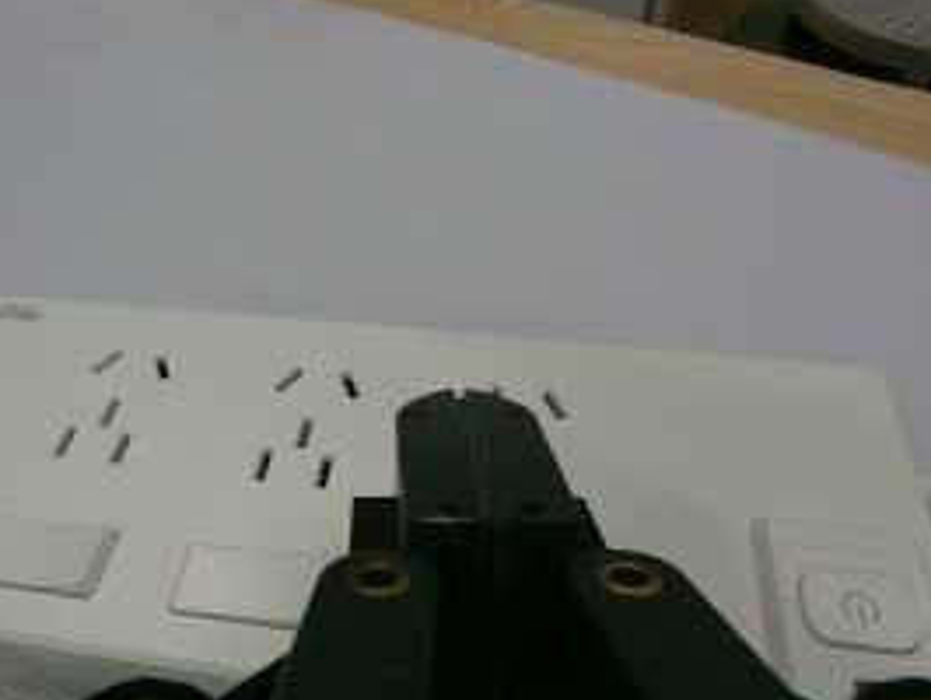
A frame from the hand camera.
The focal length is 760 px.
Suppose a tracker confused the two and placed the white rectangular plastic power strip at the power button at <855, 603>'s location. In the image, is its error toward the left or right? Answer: Right.
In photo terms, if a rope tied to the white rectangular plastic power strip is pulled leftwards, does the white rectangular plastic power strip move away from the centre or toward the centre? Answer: Away from the centre.
